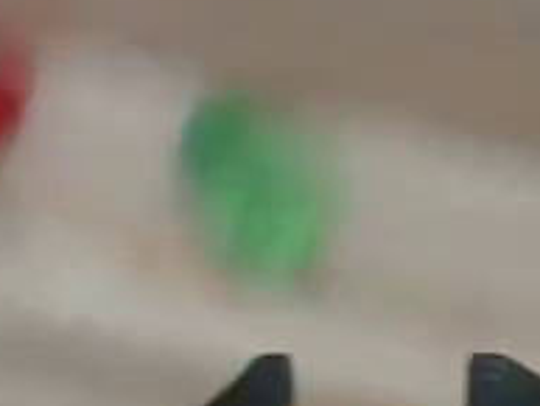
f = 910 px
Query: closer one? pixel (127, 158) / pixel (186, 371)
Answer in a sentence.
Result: Measured from the camera, the closer of pixel (127, 158) and pixel (186, 371) is pixel (127, 158).
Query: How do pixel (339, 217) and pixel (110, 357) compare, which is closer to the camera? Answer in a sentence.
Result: Between pixel (339, 217) and pixel (110, 357), the one closer to the camera is pixel (339, 217).
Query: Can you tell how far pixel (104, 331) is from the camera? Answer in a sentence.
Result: Along the camera's viewing axis, pixel (104, 331) is 254 millimeters out.
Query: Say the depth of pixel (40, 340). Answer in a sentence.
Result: The image puts pixel (40, 340) at a depth of 264 millimeters.
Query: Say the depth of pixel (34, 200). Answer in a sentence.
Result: Measured from the camera, pixel (34, 200) is 228 millimeters away.
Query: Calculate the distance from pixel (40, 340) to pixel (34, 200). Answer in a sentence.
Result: The straight-line distance between pixel (40, 340) and pixel (34, 200) is 54 millimeters.
